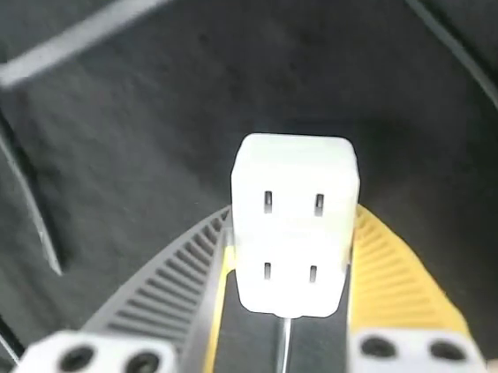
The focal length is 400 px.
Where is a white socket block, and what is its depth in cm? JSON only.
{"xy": [295, 183], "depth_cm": 10.0}
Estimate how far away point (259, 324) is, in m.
0.149
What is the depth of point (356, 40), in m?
0.111
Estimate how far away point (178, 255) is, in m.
0.101
